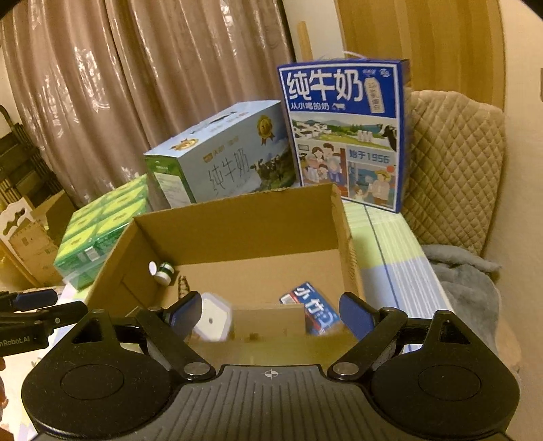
Need depth of the grey cloth seen at (465,282) from the camera.
[A] 24.1 cm
[B] 11.3 cm
[C] 51.4 cm
[C]
Need depth of the white square container seen at (212,320) from the camera.
[A] 30.7 cm
[B] 47.9 cm
[A]
Need depth of the quilted chair seen at (451,163) from the camera.
[A] 47.7 cm
[B] 25.6 cm
[A]
Need depth of the small white-and-green jar seen at (164,271) from the camera.
[A] 41.8 cm
[B] 22.7 cm
[A]
Need depth of the blue packet seen at (316,308) from the camera.
[A] 8.6 cm
[B] 4.6 cm
[C] 30.3 cm
[D] 16.2 cm
[C]
Need depth of the tan TP-LINK box seen at (267,323) from the camera.
[A] 16.4 cm
[B] 28.1 cm
[C] 47.9 cm
[D] 9.6 cm
[B]
Which is closer: the open cardboard box seen at (238,221), pixel (235,43)?
[A] pixel (235,43)
[B] the open cardboard box seen at (238,221)
[B]
Depth estimate for pixel (193,270), please.
[A] 73.7 cm
[B] 44.2 cm
[B]
